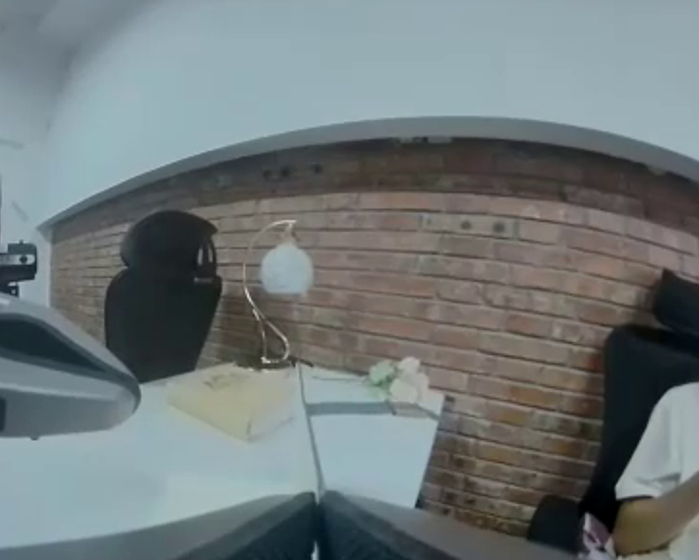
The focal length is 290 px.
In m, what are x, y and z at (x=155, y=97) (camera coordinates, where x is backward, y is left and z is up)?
(-1.102, 0.831, 0.867)

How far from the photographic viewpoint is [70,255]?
1.622m

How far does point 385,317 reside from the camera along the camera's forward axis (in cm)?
82.3

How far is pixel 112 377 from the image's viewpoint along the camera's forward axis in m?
0.117

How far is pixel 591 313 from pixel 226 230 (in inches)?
46.57

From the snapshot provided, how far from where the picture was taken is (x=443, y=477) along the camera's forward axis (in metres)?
0.708

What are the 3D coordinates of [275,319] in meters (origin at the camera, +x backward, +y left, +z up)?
(-0.949, 0.249, -0.128)

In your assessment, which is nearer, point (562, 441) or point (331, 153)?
point (562, 441)

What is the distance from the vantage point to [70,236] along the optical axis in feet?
5.390

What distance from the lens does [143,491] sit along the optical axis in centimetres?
22.4

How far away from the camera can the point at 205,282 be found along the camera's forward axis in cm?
78.1

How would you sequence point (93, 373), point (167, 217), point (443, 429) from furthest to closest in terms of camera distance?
point (443, 429)
point (167, 217)
point (93, 373)

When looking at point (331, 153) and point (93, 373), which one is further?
point (331, 153)

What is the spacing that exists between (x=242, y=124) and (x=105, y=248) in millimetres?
1225

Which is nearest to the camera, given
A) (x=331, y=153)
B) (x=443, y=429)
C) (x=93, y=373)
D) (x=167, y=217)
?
(x=93, y=373)

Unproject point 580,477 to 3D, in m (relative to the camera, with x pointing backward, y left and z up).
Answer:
(-0.579, -0.668, -0.506)

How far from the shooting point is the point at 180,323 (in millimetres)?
720

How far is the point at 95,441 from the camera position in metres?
0.291

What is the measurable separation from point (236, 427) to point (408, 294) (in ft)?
1.886

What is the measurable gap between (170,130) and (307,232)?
74.0cm

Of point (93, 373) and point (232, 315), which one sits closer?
point (93, 373)

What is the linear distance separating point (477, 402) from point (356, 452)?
468 mm

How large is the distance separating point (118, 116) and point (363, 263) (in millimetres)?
1518
